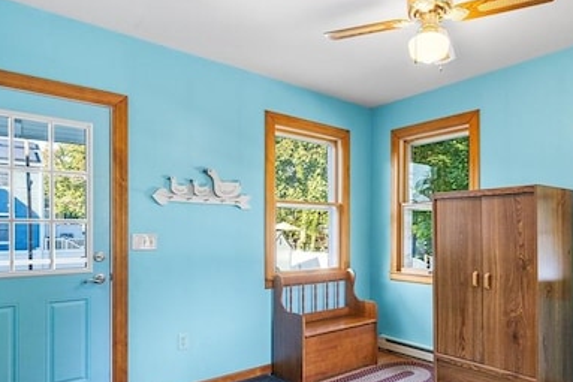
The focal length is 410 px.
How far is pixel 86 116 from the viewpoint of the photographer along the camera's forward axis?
119 inches

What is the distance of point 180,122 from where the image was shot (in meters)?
3.36

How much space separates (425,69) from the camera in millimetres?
3420

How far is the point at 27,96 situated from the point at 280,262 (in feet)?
7.12

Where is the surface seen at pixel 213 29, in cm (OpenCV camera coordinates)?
(-45, -106, 300)

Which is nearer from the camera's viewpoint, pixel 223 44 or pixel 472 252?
pixel 472 252

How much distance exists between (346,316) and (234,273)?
3.89 ft

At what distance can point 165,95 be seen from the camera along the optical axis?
331 cm

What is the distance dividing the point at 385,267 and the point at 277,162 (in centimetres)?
156

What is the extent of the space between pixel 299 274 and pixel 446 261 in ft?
4.62

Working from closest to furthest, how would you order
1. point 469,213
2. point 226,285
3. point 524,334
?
point 524,334
point 469,213
point 226,285

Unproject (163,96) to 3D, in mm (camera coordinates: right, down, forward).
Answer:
(-857, -666, 3304)

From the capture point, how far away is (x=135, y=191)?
123 inches

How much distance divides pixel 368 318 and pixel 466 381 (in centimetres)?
117

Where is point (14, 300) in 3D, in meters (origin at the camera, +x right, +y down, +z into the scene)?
(-1.58, 0.67, 2.71)

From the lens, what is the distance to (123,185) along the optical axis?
10.1ft

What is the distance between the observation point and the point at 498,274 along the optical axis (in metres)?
2.49

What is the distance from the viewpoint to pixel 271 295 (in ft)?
12.0

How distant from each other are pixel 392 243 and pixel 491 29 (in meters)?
2.20

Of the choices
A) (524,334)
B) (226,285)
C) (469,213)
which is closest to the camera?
(524,334)

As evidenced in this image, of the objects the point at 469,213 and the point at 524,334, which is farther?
the point at 469,213

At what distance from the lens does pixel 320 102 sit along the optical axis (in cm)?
415
